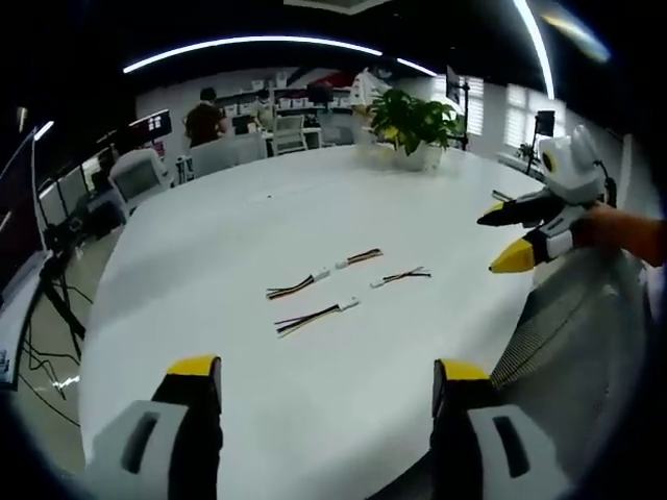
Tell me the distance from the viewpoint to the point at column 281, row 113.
465.6 centimetres
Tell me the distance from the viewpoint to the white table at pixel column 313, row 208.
49.4 centimetres
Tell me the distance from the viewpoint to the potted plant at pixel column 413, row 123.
64.6 centimetres
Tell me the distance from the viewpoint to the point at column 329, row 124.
279.9 centimetres
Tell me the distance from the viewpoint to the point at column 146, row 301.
26.6 centimetres
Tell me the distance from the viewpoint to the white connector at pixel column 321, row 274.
30.7 centimetres
